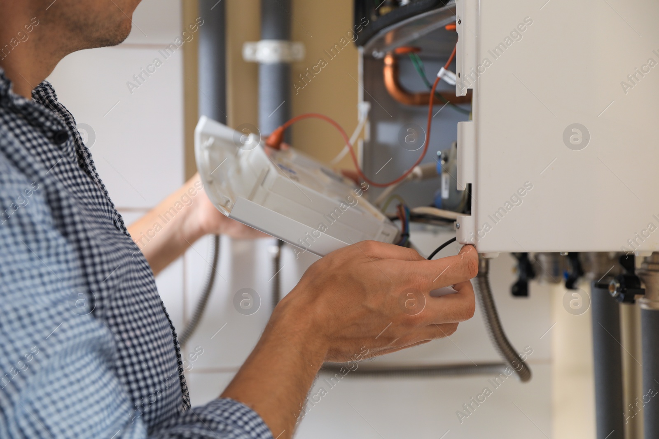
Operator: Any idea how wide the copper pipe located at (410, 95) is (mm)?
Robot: 15
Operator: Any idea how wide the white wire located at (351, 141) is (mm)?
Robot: 6
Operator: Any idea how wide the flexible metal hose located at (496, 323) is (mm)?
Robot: 14
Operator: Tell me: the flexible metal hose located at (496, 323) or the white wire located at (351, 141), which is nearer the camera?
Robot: flexible metal hose
